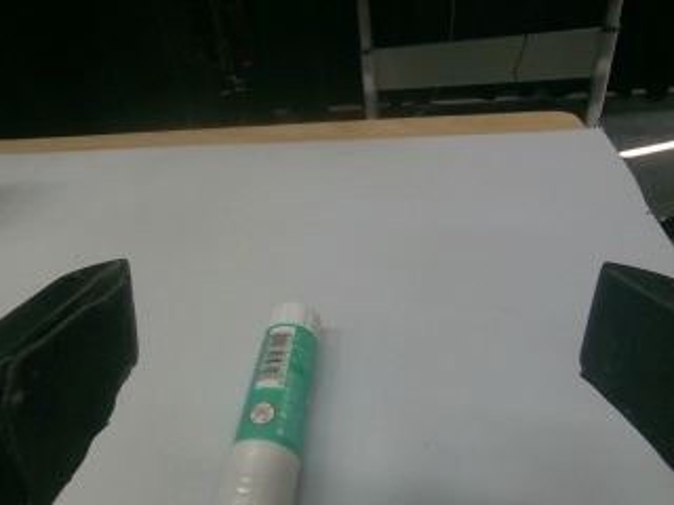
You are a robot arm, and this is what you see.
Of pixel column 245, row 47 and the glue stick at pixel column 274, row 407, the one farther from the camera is pixel column 245, row 47.
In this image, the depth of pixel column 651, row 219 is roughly 0.270 metres.
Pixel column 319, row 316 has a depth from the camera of 0.215 metres.
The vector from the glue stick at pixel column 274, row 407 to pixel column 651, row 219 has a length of 0.239 metres.
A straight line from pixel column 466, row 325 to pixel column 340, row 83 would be 1.782 metres long.
